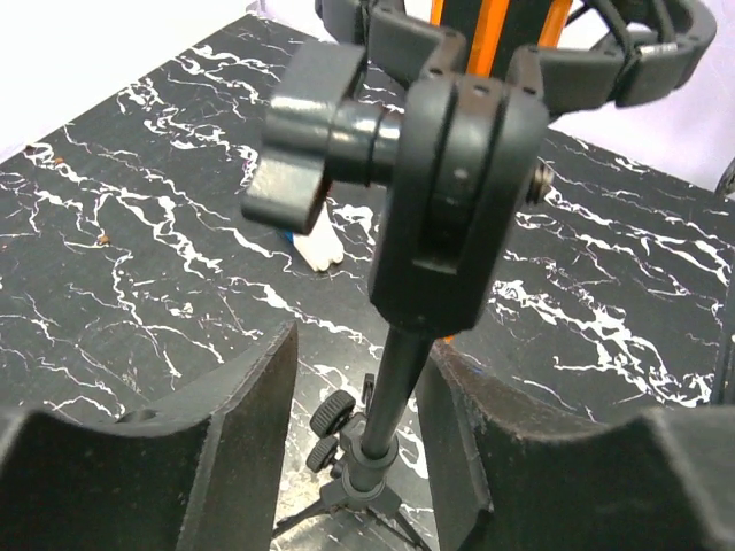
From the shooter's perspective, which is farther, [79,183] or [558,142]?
[558,142]

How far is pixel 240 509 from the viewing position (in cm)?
8.3

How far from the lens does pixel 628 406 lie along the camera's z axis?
1.182 ft

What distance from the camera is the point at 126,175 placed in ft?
1.555

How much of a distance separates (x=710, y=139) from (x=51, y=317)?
0.687 metres

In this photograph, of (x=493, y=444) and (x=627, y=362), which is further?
(x=627, y=362)

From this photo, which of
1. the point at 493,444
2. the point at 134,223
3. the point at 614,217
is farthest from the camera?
the point at 614,217

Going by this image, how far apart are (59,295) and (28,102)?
0.239 metres

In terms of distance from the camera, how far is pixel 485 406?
7.9 centimetres

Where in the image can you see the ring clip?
(655, 64)

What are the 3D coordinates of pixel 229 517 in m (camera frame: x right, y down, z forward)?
(-0.022, 0.040, 0.076)

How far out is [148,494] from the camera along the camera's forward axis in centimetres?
5.3

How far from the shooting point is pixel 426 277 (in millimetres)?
65

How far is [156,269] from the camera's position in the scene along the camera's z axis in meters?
0.410

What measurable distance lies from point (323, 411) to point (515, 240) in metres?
0.328

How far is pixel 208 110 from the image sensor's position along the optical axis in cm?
54.0

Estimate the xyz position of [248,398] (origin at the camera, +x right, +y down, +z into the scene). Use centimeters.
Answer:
(-2.2, 2.3, 8.8)

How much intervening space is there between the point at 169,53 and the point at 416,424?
57.0 centimetres
